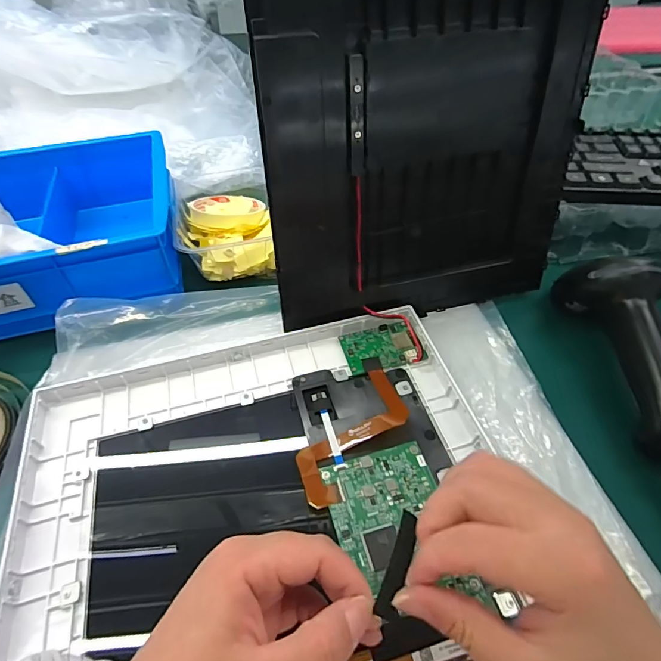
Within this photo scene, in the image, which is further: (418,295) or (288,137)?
(418,295)

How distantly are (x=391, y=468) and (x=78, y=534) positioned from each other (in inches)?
7.94

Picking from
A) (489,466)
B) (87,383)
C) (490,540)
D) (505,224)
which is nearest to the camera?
(490,540)

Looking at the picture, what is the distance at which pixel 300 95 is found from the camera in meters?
0.25

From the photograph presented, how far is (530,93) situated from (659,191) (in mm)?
192

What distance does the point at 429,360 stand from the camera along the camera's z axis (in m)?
0.35

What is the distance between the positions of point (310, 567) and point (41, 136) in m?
0.60

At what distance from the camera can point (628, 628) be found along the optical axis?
0.15m

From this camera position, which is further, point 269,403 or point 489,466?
point 269,403

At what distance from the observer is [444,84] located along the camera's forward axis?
278 millimetres

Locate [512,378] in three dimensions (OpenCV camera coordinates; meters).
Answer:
(0.143, 0.036, 0.351)

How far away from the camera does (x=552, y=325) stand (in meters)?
0.39

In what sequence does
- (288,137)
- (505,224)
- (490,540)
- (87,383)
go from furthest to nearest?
(505,224), (87,383), (288,137), (490,540)

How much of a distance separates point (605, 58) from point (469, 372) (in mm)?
641

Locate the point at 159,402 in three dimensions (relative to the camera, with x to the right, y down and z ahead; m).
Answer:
(-0.132, 0.053, 0.328)

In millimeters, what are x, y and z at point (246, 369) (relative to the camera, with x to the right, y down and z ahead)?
(-69, 30, 347)

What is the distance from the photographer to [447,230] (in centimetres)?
34.8

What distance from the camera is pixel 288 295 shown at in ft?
1.10

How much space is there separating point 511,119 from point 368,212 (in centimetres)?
12.3

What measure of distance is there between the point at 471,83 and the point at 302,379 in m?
0.24

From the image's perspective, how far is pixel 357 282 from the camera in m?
0.34

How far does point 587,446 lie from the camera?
1.049 ft

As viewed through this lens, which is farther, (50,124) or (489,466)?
(50,124)
